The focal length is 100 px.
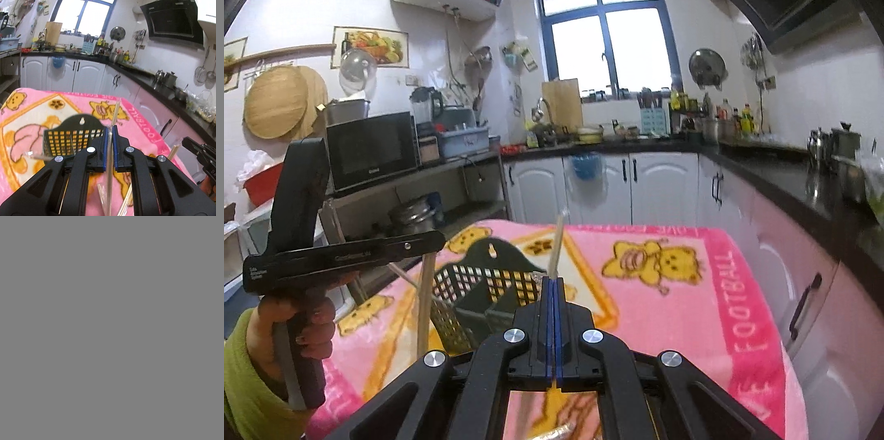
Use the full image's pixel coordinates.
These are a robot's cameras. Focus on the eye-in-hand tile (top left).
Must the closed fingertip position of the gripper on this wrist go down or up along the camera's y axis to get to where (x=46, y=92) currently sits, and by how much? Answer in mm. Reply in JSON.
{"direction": "up", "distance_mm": 127}

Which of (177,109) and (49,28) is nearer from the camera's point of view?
(177,109)

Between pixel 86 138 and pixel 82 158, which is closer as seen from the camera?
pixel 82 158

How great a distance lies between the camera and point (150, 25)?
1015 mm

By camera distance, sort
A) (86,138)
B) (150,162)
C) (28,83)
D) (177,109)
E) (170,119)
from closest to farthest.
1. (150,162)
2. (86,138)
3. (177,109)
4. (170,119)
5. (28,83)

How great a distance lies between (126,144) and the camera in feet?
0.28

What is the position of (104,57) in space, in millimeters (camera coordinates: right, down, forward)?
(-64, -821, 1529)

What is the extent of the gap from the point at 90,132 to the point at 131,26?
2211mm

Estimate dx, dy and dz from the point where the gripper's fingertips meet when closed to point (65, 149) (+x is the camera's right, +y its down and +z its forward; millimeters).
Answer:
(-112, 77, 108)

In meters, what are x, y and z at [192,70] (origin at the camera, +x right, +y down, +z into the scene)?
(0.875, -0.381, 0.727)

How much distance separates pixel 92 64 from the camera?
1309 mm

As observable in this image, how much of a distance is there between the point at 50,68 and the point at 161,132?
1398 mm

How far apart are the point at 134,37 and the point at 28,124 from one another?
6.760ft

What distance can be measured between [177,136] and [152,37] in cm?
138.3

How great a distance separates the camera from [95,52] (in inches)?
63.95

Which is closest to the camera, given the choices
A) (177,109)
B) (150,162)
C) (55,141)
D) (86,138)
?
(150,162)

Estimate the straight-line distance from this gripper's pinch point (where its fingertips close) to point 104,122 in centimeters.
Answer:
33.3

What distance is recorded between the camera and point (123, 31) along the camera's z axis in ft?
5.04

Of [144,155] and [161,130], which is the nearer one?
[144,155]

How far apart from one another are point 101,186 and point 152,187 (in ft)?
0.80

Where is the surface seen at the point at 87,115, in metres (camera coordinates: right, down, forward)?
(-0.044, 0.017, 0.213)

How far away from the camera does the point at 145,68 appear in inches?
55.20

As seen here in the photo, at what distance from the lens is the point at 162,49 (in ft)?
3.56

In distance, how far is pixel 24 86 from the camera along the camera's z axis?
3.610ft

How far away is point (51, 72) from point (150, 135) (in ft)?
4.43

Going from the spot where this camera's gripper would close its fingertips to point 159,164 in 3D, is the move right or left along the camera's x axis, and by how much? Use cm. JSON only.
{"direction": "right", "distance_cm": 3.6}

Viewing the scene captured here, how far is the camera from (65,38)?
137.7 centimetres
